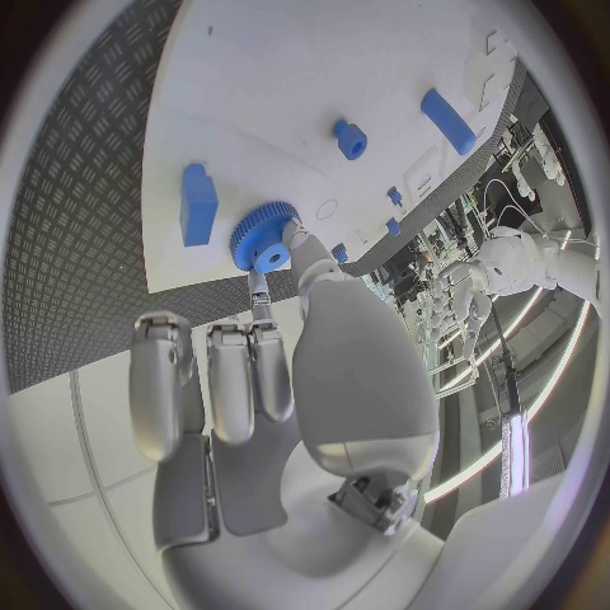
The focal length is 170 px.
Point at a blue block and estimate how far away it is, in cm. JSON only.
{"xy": [197, 202], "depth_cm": 5.6}
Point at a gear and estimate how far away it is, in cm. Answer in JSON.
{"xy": [263, 235], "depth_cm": 11.8}
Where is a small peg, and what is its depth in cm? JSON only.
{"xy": [348, 139], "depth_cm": 6.6}
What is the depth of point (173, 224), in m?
0.080
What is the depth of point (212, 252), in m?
0.122
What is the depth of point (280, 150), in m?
0.080
